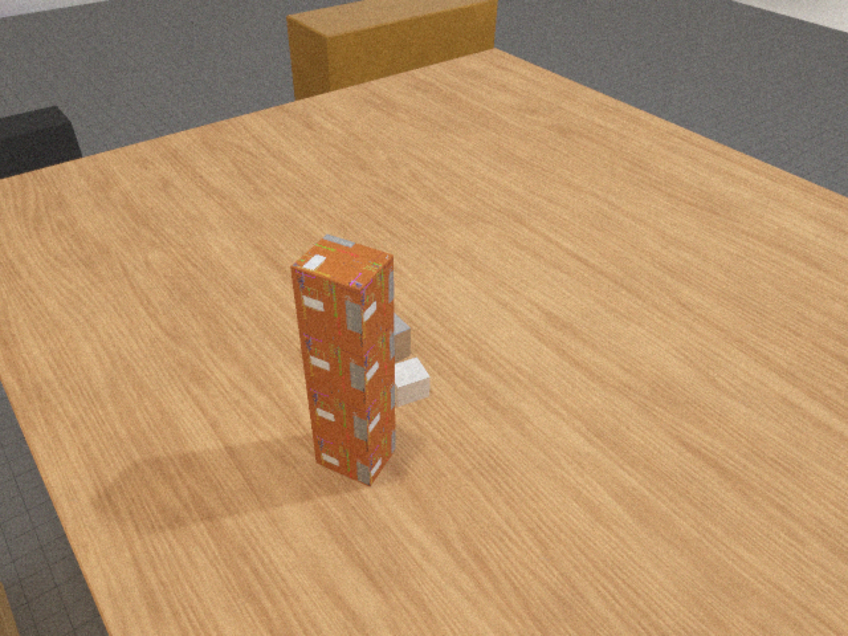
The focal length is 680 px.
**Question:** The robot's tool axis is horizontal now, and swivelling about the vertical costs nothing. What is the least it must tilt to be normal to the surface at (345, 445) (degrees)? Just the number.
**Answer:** 0

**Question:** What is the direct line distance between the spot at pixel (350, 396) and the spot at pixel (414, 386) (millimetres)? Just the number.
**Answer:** 138

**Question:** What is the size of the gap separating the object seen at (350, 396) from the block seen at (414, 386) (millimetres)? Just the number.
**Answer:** 48

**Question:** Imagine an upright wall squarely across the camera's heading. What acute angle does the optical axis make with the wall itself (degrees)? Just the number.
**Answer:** 50

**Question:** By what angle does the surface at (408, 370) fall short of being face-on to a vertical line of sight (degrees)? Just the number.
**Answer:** 0

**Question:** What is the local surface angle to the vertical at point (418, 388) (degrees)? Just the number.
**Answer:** 1

